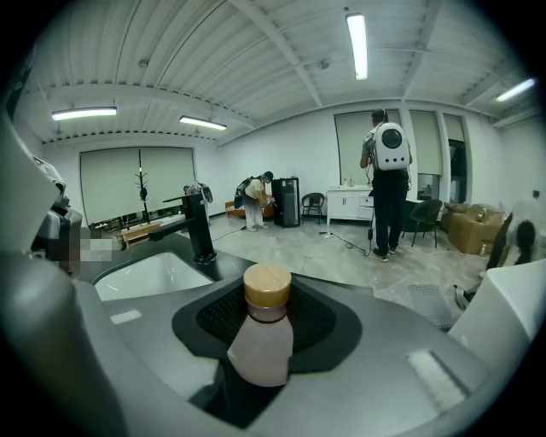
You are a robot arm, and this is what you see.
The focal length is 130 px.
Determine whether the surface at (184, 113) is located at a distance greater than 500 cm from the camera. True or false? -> False
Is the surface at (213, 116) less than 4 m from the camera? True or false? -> True
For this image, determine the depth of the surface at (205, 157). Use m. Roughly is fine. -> 3.97 m
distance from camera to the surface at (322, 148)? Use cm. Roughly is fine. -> 277 cm
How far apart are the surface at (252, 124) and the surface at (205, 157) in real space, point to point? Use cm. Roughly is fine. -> 205 cm
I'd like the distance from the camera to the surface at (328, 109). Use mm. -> 2420 mm
